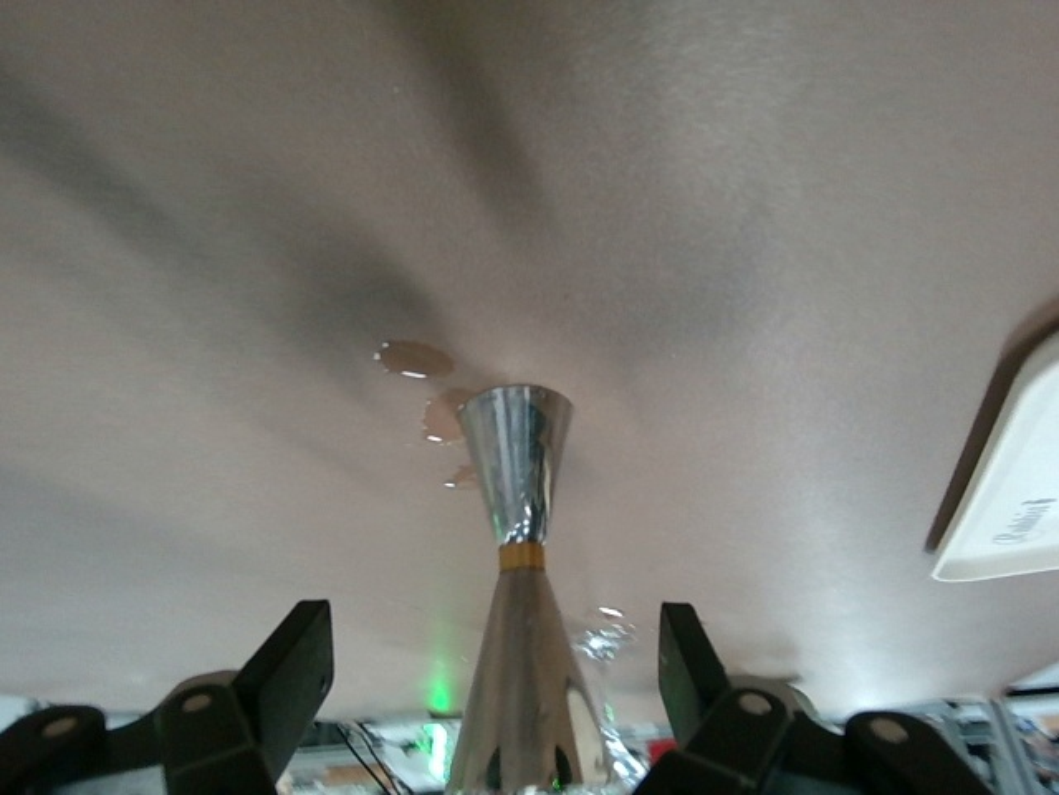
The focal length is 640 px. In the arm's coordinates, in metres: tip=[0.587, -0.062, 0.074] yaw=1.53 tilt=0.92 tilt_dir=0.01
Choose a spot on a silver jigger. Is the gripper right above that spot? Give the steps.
Silver jigger: pixel (520, 529)
Spot straight below the gripper: (494, 647)
Gap right in the picture ≈ 0.009 m
Gap up in the picture ≈ -0.022 m, ignoring height (the point only appears above the landing spot because of the viewpoint)
Picture right, in the arm's axes = (cos(yaw), sin(yaw)) = (cos(1.53), sin(1.53)) = (0.041, 0.999)
Picture up, in the arm's axes = (-sin(yaw), cos(yaw)) = (-0.999, 0.041)
Move = gap right * picture right + gap up * picture up = 0.009 * (0.041, 0.999) + (-0.022) * (-0.999, 0.041) = (0.022, 0.008) m
New position = tip + move = (0.587, -0.062) + (0.022, 0.008) = (0.609, -0.054) m
Length of the move = sqrt(0.022^2 + 0.008^2) = 0.023 m
Lined up (within 0.02 m)? 0.023 >= 0.02, so no
